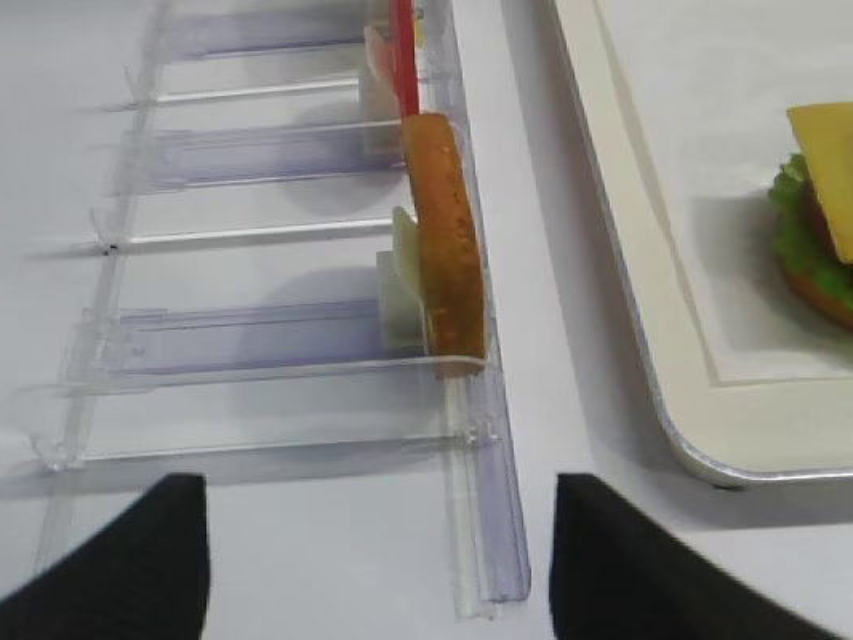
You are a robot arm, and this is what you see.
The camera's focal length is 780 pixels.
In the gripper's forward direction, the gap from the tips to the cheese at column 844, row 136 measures 10.7 in.
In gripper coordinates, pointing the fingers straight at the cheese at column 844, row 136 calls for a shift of 8.6 in to the right and 1.1 in up.
